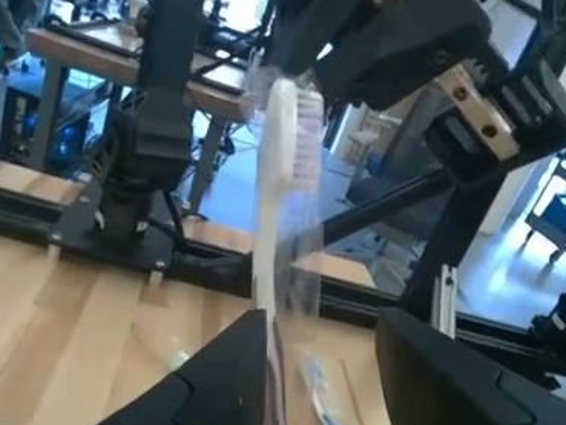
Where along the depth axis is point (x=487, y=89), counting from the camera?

0.204 meters

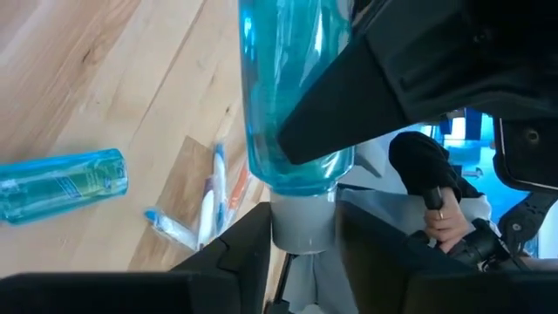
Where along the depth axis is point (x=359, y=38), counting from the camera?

0.075 meters

